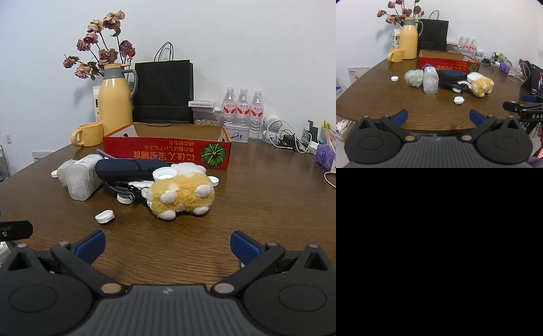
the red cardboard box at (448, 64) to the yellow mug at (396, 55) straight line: 0.334m.
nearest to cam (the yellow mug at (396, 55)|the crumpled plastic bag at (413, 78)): The crumpled plastic bag.
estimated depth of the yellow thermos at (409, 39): 0.576m.
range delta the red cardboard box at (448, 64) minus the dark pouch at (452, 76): 0.167m.
